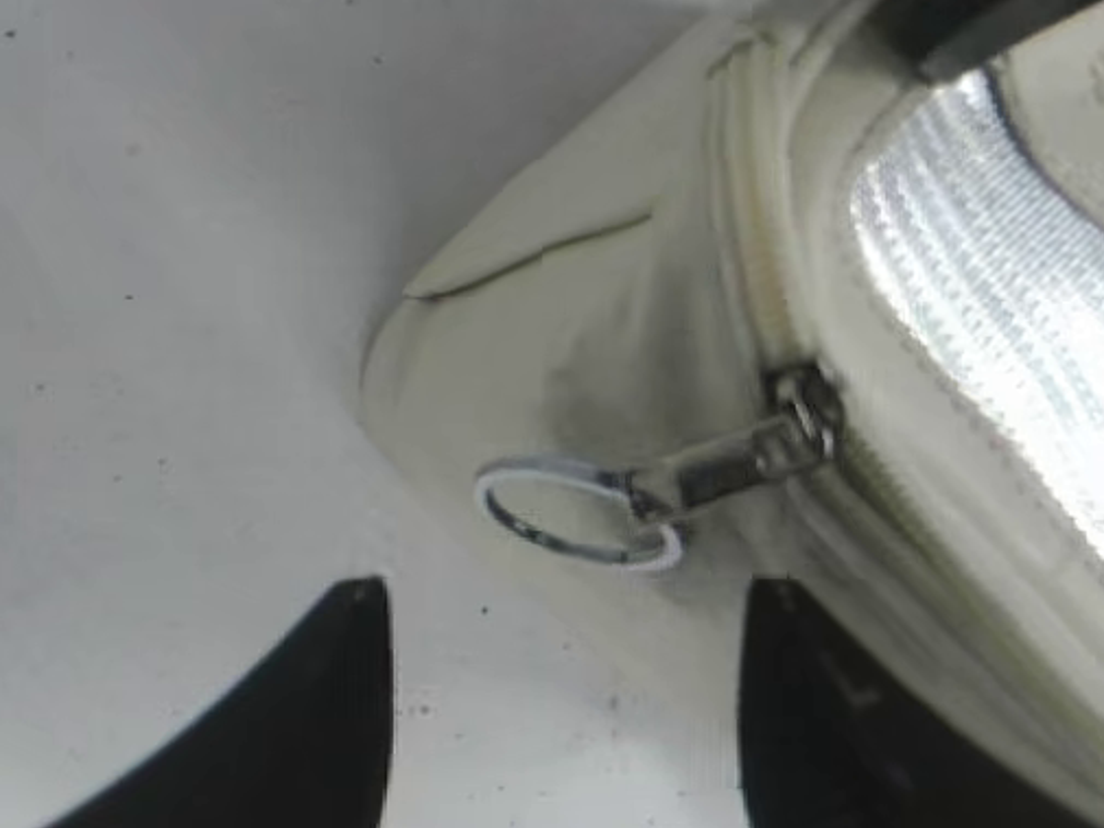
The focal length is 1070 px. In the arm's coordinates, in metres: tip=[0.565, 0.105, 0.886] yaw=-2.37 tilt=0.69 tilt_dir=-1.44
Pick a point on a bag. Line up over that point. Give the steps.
Bag: pixel (860, 311)
Spot straight below the gripper: (305, 621)
Error right in the picture ≈ 0.029 m
Error up in the picture ≈ 0.043 m
Picture right, in the arm's axes = (cos(yaw), sin(yaw)) = (cos(-2.37), sin(-2.37)) = (-0.717, -0.697)
Picture up, in the arm's axes = (-sin(yaw), cos(yaw)) = (0.697, -0.717)
Move = error right × picture right + error up × picture up = 0.029 × (-0.717, -0.697) + 0.043 × (0.697, -0.717) = (0.009, -0.051) m
New position = tip + move = (0.565, 0.105) + (0.009, -0.051) = (0.574, 0.054) m
Length of the move = √(0.009² + (-0.051)²) = 0.052 m
Lined up to begin with (within 0.02 m)? 0.052 ≥ 0.02, so no
